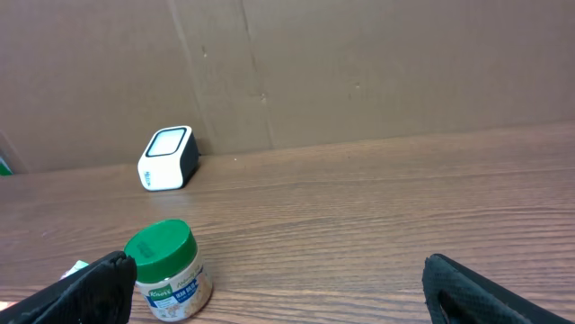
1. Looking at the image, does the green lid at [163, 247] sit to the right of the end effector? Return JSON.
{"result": false}
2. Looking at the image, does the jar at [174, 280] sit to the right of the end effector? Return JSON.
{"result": false}
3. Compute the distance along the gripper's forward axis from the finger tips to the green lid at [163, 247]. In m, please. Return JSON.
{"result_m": 0.146}
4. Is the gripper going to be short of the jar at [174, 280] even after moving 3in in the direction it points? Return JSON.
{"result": true}
